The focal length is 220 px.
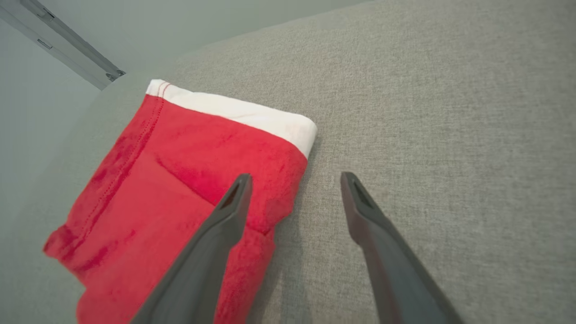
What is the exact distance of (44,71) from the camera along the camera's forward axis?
0.649 metres

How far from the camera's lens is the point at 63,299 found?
0.684ft

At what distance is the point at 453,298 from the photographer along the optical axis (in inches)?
4.01

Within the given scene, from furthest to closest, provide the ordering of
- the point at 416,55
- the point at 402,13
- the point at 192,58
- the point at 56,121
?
the point at 56,121 > the point at 192,58 > the point at 402,13 > the point at 416,55

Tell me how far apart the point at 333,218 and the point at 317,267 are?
30mm

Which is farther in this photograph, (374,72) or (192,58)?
(192,58)

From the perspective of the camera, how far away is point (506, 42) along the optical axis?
0.153 metres

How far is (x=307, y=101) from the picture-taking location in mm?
193

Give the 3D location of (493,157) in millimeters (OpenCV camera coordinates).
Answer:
(113, -2, 121)

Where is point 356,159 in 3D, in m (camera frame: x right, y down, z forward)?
(0.046, -0.002, 0.150)

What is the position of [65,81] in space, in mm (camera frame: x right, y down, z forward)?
(-731, -262, 700)

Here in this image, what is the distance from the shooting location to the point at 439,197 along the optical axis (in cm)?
12.2

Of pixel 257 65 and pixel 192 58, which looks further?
pixel 192 58

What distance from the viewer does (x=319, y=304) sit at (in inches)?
4.77

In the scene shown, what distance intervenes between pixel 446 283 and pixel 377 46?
0.187 metres

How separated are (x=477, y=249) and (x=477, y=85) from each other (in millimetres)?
106

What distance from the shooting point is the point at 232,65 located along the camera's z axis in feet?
0.914

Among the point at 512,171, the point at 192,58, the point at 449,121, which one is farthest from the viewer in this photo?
the point at 192,58

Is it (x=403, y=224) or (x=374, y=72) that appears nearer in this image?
(x=403, y=224)

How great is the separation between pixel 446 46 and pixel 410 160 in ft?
0.352

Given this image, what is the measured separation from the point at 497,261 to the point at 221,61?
32.7 centimetres

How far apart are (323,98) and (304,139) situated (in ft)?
0.186

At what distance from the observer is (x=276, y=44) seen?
0.270 metres
